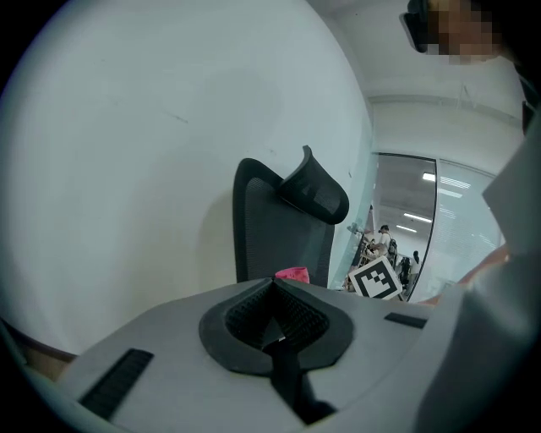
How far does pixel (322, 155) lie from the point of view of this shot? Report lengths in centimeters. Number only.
60.5

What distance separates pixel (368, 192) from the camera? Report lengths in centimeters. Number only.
136.2

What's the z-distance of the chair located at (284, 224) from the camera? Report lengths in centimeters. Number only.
36.4

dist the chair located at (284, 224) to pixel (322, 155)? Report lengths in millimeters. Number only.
479

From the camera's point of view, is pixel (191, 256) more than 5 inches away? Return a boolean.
true

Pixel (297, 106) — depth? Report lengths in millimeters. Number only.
430

